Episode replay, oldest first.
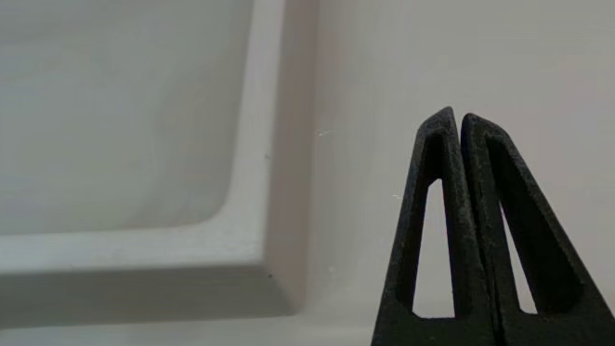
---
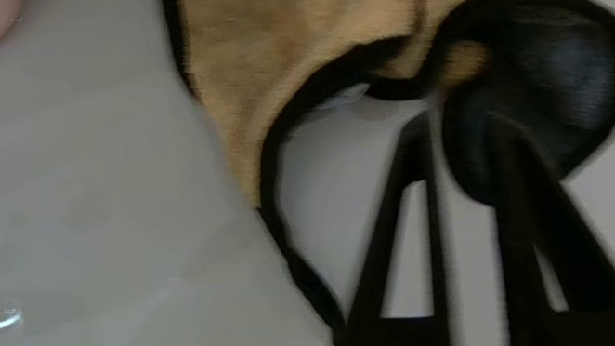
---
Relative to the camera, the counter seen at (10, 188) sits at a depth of 21 cm.
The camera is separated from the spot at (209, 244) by 21 cm.
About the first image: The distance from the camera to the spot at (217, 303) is 24 cm.
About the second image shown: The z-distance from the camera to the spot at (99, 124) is 22 cm.
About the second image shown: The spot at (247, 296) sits 20 cm from the camera.
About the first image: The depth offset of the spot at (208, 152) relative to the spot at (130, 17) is -8 cm.
